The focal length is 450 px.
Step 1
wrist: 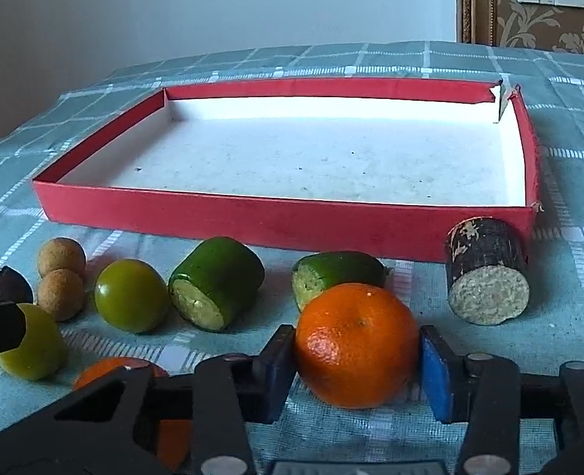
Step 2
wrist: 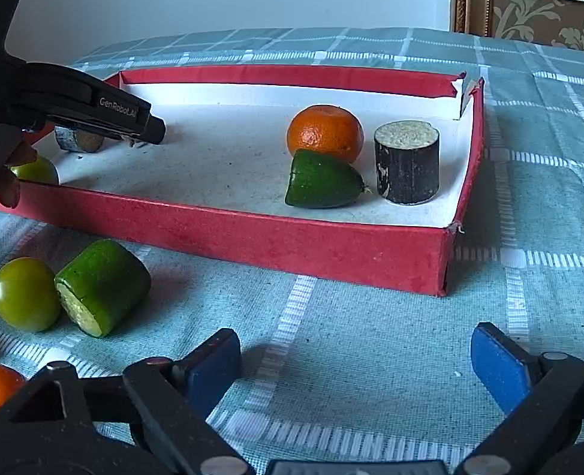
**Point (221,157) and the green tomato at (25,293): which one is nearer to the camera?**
The green tomato at (25,293) is closest.

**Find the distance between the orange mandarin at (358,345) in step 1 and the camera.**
Roughly 4.8 inches.

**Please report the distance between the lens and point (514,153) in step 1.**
About 10.6 inches.

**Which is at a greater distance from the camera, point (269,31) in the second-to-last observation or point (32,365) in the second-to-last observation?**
I think point (269,31) in the second-to-last observation.

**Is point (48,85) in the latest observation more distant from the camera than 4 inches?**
Yep

